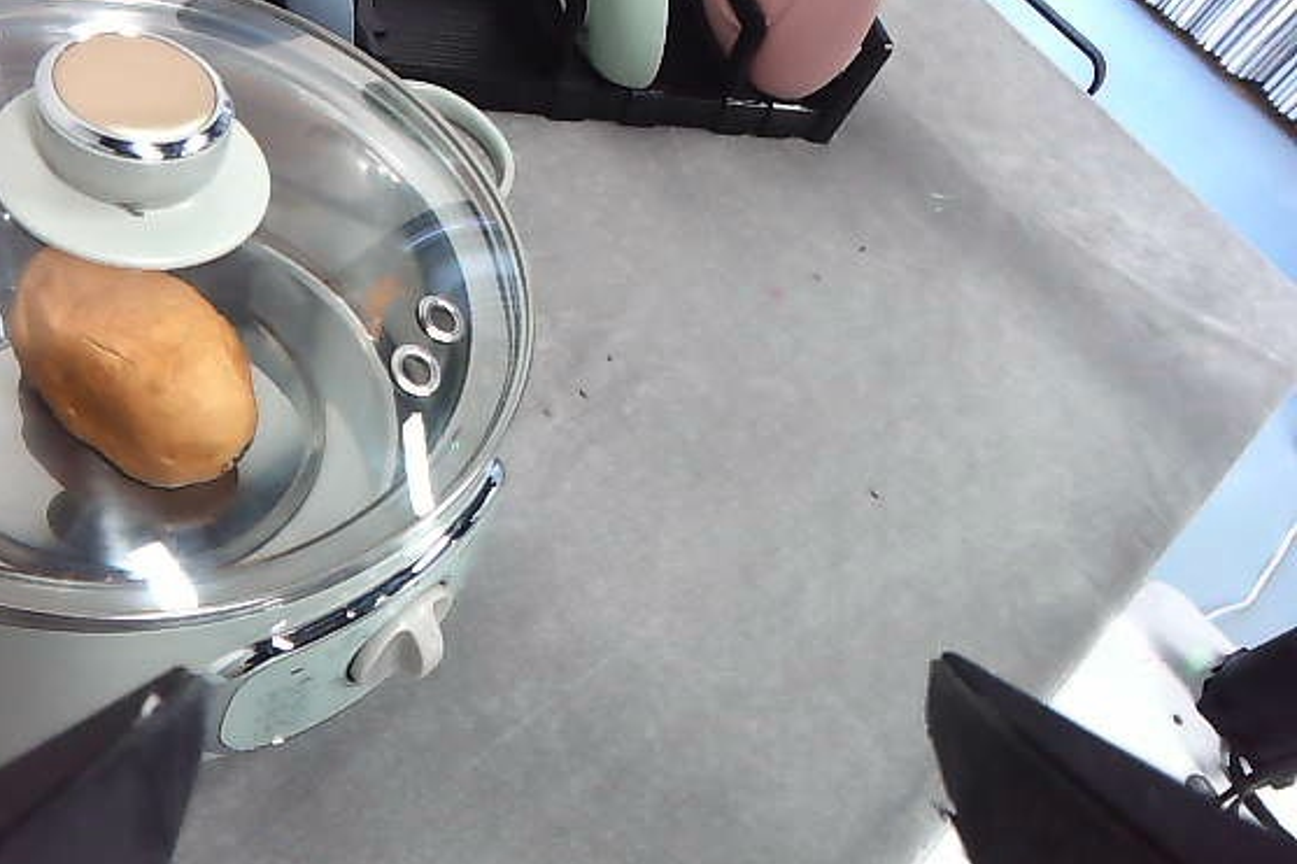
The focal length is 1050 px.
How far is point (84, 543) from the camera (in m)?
0.36
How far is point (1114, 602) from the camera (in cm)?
57.9
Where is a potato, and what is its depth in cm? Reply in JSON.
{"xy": [129, 355], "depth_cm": 33.3}
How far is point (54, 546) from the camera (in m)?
0.36
